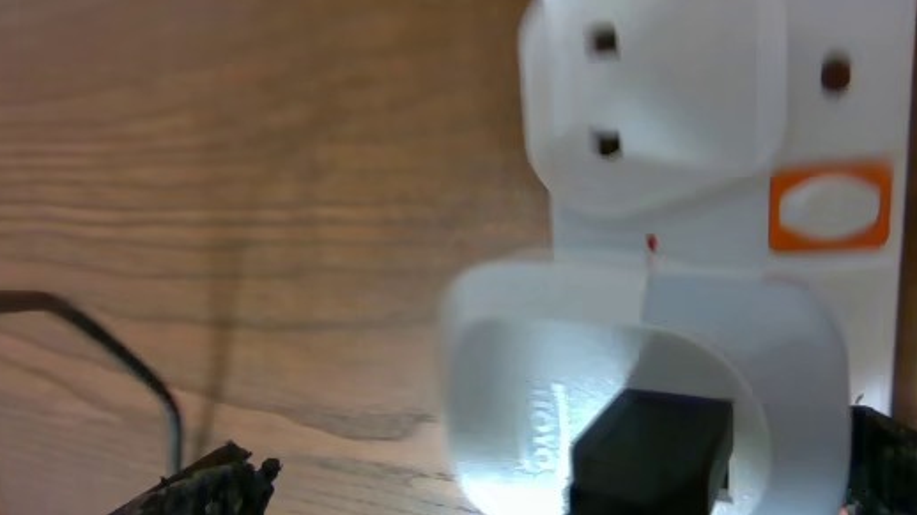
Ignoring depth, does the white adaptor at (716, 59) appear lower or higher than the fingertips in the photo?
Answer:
In the photo, the white adaptor at (716, 59) appears higher than the fingertips.
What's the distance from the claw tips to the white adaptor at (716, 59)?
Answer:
I estimate 8.0 centimetres.
